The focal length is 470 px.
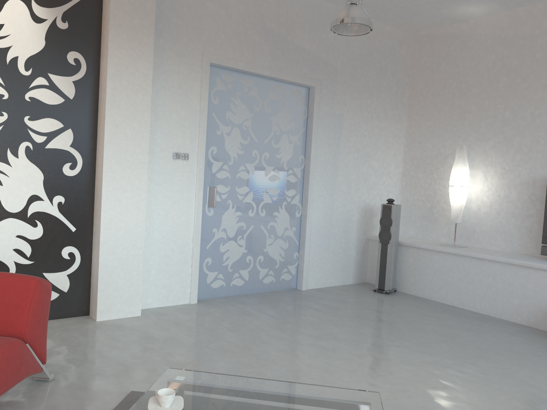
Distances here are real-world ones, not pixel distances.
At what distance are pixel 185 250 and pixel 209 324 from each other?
0.91 meters

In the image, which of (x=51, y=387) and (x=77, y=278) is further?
(x=77, y=278)

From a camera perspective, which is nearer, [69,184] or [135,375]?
[135,375]

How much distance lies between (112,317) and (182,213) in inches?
46.8

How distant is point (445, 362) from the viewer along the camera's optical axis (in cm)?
363

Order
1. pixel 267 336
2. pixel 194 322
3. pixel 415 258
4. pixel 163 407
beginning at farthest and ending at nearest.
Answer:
pixel 415 258
pixel 194 322
pixel 267 336
pixel 163 407

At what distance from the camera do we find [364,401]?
224cm

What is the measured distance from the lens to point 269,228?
555cm

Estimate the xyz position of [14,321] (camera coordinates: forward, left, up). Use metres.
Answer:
(2.57, 1.41, -0.63)

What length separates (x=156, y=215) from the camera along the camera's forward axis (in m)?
4.58

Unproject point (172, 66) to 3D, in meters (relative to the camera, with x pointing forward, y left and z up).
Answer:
(4.57, 0.97, 1.34)

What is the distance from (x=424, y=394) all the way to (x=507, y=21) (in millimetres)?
4655

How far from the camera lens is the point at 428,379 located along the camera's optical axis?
3.28 m

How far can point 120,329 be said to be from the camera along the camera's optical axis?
394cm

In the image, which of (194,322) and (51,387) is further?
(194,322)

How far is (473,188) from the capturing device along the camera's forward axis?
5.94 meters

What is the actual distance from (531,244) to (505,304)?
856 mm

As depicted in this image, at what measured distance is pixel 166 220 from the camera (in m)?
4.65

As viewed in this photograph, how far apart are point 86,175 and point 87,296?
3.54ft

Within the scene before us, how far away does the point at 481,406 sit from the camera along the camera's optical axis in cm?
292

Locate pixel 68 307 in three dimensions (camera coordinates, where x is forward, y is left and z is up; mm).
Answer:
(4154, 1801, -902)

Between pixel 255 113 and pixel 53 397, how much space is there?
138 inches

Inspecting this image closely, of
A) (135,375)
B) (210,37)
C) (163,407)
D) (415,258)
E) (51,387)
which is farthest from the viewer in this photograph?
(415,258)
